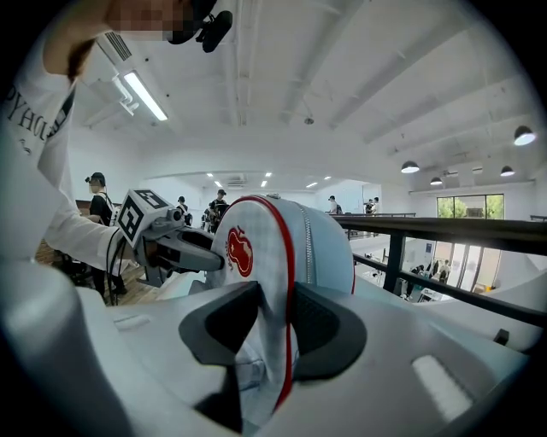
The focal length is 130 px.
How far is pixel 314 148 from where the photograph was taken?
3.598 metres

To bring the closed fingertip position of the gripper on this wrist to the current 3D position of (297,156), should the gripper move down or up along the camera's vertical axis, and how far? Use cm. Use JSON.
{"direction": "up", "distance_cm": 188.0}

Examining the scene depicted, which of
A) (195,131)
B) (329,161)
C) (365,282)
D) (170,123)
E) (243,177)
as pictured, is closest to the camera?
(365,282)

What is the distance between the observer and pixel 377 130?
307.6 cm

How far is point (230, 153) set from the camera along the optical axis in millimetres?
3176

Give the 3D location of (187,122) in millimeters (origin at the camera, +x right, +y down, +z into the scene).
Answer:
(-2240, -2554, 2581)

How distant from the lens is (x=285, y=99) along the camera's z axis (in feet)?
7.809

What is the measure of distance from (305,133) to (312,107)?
2.793 ft

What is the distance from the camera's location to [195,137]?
2912mm

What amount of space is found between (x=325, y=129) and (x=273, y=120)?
1.707 m

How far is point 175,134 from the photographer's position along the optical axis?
2761 mm

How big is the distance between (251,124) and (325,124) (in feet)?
7.240

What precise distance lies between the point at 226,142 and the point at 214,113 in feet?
2.781

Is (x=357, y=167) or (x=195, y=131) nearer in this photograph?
(x=195, y=131)

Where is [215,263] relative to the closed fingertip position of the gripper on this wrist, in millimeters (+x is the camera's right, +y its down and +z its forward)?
(-75, 12, 66)

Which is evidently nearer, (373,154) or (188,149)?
(188,149)

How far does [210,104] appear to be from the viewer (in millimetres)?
2200

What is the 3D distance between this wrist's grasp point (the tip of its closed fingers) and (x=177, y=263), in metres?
0.145

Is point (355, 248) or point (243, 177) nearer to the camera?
point (355, 248)

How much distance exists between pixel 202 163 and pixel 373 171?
5.864 metres

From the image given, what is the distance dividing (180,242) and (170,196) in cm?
590.7

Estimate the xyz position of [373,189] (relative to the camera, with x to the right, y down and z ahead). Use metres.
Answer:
(4.651, -1.335, 5.015)

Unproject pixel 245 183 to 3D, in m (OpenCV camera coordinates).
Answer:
(-1.474, -1.982, 6.944)

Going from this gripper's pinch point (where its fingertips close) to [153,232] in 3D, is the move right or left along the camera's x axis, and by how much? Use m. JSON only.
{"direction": "left", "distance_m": 0.174}

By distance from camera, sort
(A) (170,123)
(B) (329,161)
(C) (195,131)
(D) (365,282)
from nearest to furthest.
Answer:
(D) (365,282)
(A) (170,123)
(C) (195,131)
(B) (329,161)

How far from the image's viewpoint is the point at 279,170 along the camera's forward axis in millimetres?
3486

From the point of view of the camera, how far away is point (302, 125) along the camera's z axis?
331.1 centimetres
